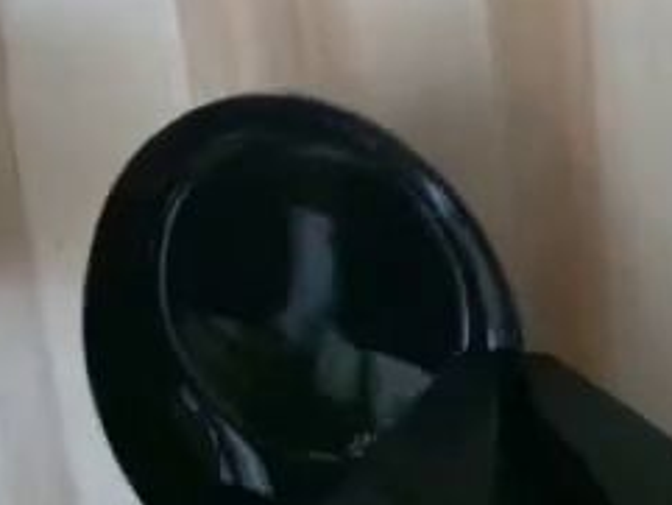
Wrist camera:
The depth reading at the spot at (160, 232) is 5 inches.
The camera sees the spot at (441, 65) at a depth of 4 inches.
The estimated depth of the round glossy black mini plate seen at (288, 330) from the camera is 5 inches.
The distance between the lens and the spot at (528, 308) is 4 inches.
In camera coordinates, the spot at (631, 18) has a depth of 3 inches.
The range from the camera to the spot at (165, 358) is 5 inches.
